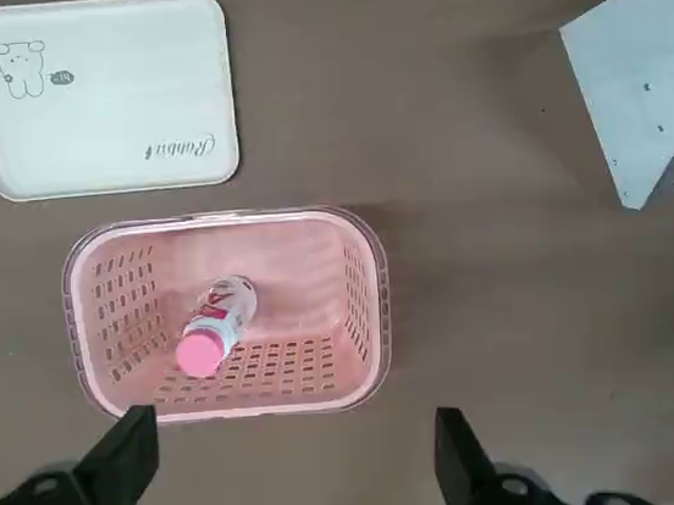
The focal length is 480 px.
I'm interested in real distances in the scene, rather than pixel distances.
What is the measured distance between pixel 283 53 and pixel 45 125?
0.30m

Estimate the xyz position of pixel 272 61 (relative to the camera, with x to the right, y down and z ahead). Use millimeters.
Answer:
(-77, -228, 566)

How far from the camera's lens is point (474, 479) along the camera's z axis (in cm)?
10.5

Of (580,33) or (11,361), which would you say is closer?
(580,33)

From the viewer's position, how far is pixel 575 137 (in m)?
0.60

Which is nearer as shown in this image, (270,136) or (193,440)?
(270,136)

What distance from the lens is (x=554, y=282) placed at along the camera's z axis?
0.62 meters

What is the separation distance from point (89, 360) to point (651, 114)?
0.61m

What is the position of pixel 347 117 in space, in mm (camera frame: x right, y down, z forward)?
(12, -164, 580)

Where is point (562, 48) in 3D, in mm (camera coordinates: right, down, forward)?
(272, -247, 579)

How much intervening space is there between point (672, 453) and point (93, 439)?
805 mm

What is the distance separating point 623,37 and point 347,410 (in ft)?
1.75

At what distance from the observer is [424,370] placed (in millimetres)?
634

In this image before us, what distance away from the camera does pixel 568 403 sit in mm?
650

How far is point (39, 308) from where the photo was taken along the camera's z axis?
59.8cm

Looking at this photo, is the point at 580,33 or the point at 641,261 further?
the point at 641,261

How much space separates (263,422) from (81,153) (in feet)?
1.37

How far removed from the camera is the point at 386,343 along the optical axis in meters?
0.45

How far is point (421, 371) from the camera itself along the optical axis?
63.4 cm

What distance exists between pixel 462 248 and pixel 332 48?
0.29 m

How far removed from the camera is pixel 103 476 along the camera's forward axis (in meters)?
0.11
